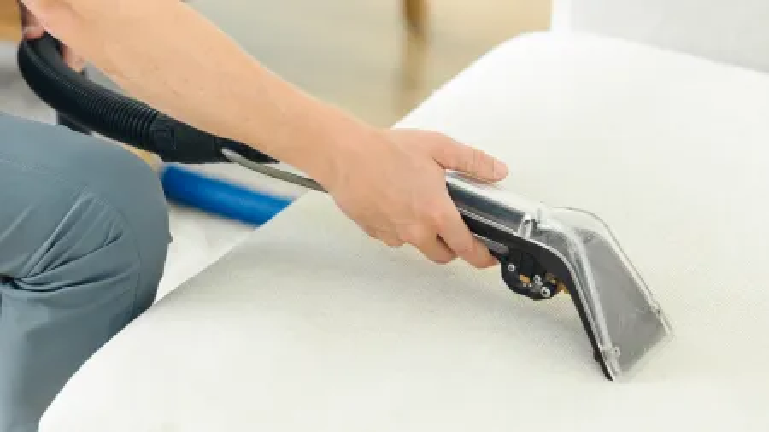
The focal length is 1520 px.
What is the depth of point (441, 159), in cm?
87.7
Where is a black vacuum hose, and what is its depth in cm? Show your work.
Pixel: (117, 111)
Edges: (17, 60), (274, 159)
Apparent size = √((274 − 17)² + (159 − 60)²) = 275 px
True size ≈ 17.9 cm
Distance from the camera = focal length × true size ÷ apparent size = 1520 × 17.9 ÷ 275 = 98.9 cm
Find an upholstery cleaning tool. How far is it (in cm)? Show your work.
Pixel: (486, 210)
Edges: (19, 62), (665, 318)
Apparent size = √((665 − 19)² + (318 − 62)²) = 695 px
True size ≈ 38.8 cm
Distance from the camera = focal length × true size ÷ apparent size = 1520 × 38.8 ÷ 695 = 84.9 cm
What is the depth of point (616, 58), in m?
1.11
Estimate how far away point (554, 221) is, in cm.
84.5
